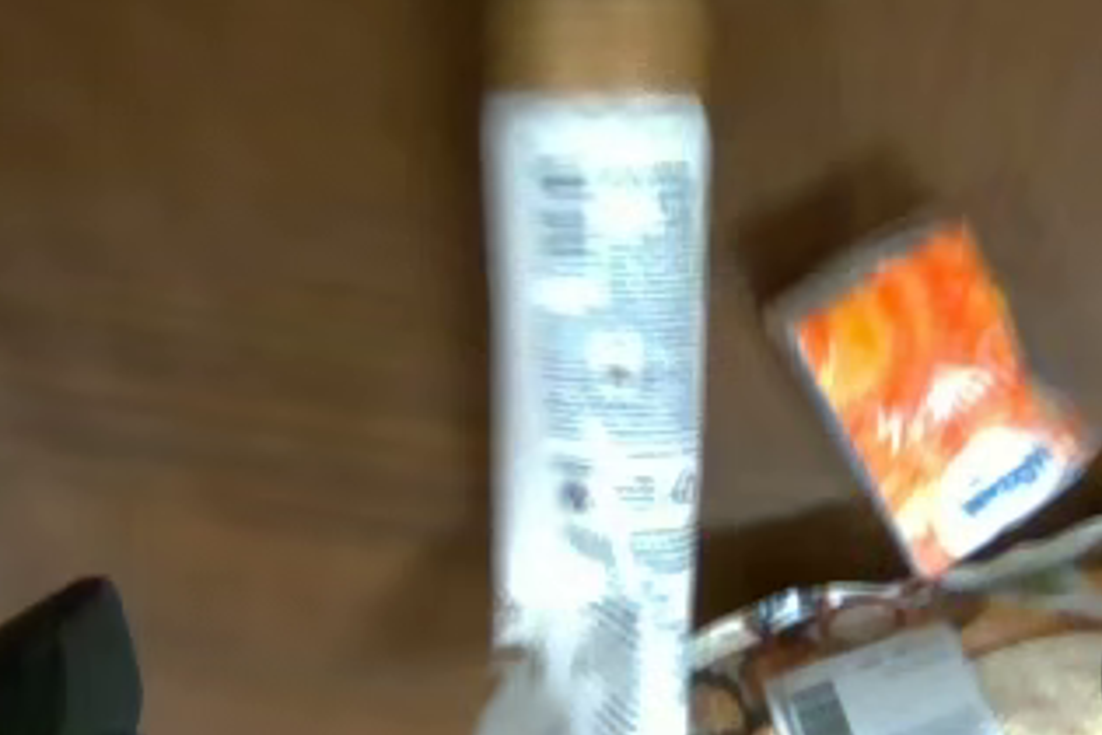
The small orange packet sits 10.7 in from the camera.
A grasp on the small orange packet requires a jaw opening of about 1.9 in.
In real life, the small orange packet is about 3.0 in long.
